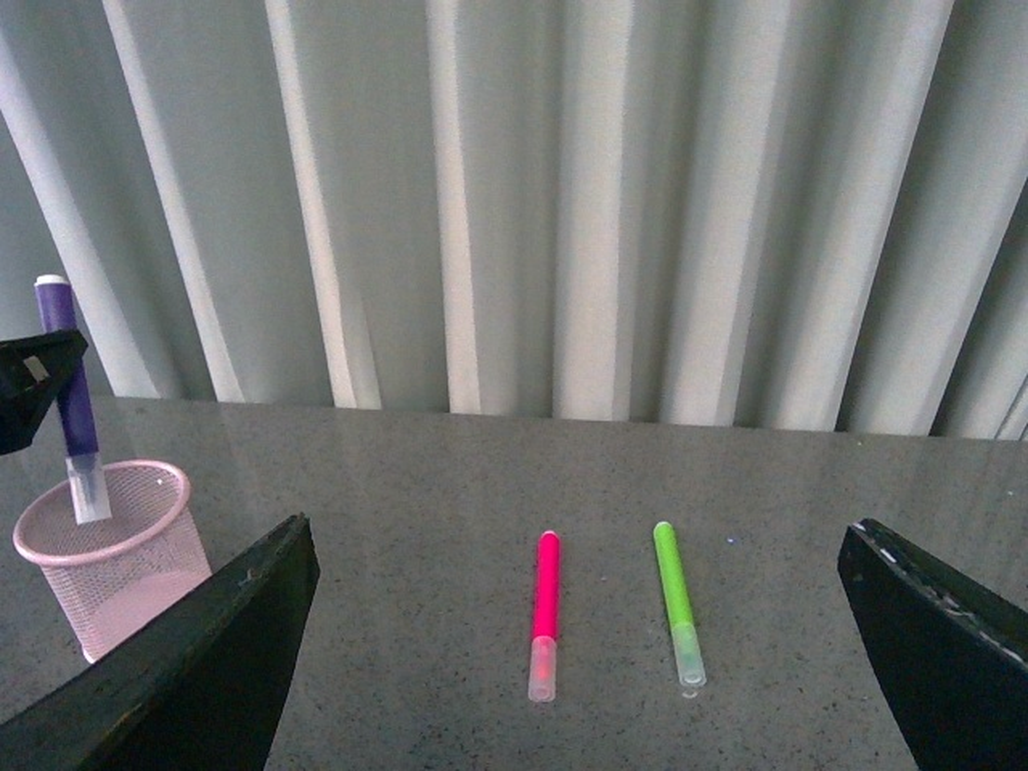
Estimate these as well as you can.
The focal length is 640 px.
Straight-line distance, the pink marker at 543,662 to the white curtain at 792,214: 44 cm.
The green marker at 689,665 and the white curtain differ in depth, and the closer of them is the green marker.
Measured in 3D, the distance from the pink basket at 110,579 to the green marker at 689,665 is 33 cm.
